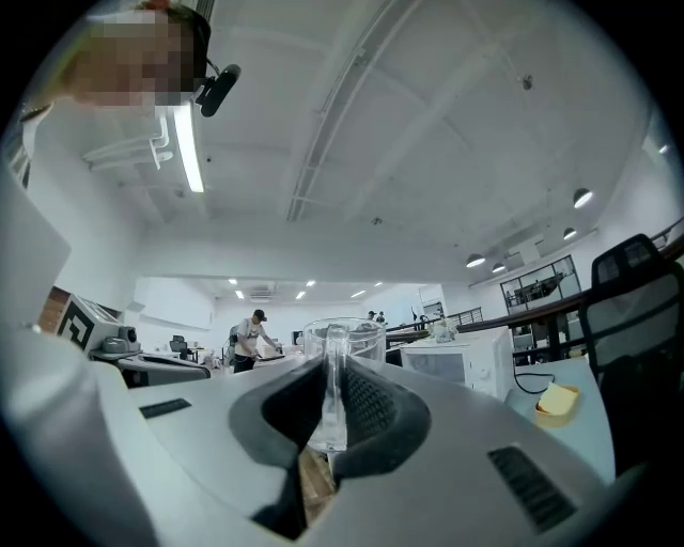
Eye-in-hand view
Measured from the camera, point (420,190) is 281 cm away.
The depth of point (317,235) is 326 cm.
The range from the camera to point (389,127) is 174 cm.
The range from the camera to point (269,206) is 279 cm.
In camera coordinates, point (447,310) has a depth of 462 cm.
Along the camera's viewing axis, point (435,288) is 500 cm out.
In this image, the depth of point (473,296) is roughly 531 cm.
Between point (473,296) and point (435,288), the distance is 213 cm.
